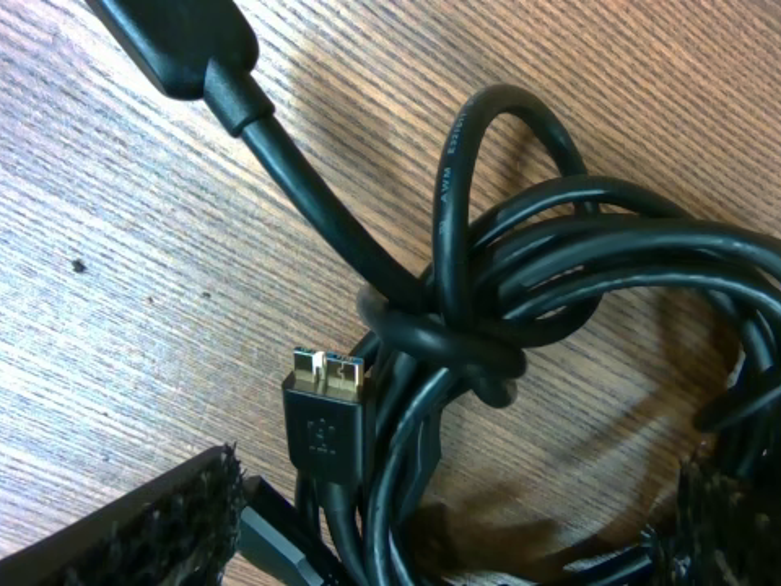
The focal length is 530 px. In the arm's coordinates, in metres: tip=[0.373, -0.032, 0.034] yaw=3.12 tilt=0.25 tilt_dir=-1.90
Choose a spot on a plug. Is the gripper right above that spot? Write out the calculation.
Plug: pixel (327, 397)
Going straight down, the gripper lands at: (455, 424)
Gap right in the image ~ -0.022 m
Gap up in the image ~ 0.018 m
Image right, in the arm's axes = (cos(yaw), sin(yaw)) = (cos(3.12), sin(3.12)) = (-1.000, 0.022)
Image up, in the arm's axes = (-sin(yaw), cos(yaw)) = (-0.022, -1.000)
Move = gap right * image right + gap up * image up = -0.022 * (-1.000, 0.022) + 0.018 * (-0.022, -1.000) = (0.022, -0.018) m
Goal = tip + move = (0.373, -0.032) + (0.022, -0.018) = (0.395, -0.050) m
Distance to move = sqrt(0.022**2 + (-0.018)**2) = 0.028 m
Lined up (within 0.02 m)? 0.028 >= 0.02, so no
